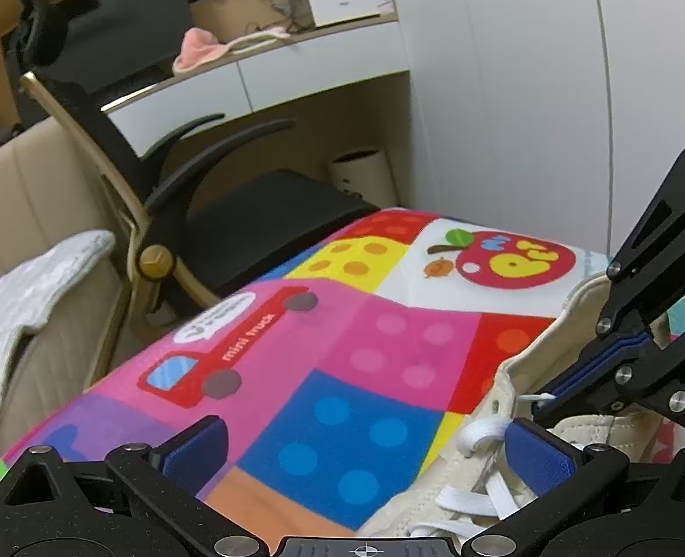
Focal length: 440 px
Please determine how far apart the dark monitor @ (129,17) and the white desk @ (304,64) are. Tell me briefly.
I get 70.0 cm.

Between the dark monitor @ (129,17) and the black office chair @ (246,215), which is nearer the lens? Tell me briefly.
The black office chair is closest.

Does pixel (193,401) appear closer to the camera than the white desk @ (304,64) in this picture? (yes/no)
Yes.

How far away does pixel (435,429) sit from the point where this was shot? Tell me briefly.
Roughly 23.5 cm from the viewpoint.

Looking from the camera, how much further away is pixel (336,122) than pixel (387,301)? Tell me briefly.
Something like 120.4 cm.

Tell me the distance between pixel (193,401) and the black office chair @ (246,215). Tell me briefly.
Around 68.3 cm, point to point.

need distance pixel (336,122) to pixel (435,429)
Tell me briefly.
Roughly 147.7 cm in a straight line.

